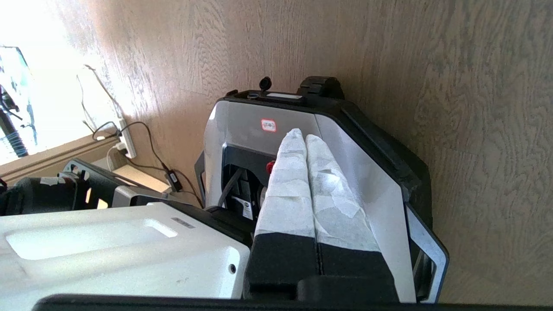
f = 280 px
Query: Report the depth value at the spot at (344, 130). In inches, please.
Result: roughly 16.8 inches
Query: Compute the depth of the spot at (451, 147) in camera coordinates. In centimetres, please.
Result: roughly 55.5 centimetres
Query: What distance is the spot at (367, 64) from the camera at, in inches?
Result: roughly 23.0 inches
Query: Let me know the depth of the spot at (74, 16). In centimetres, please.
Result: roughly 120.2 centimetres
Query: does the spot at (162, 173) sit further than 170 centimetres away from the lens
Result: no
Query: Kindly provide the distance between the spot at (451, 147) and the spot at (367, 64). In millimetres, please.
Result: roughly 240 millimetres
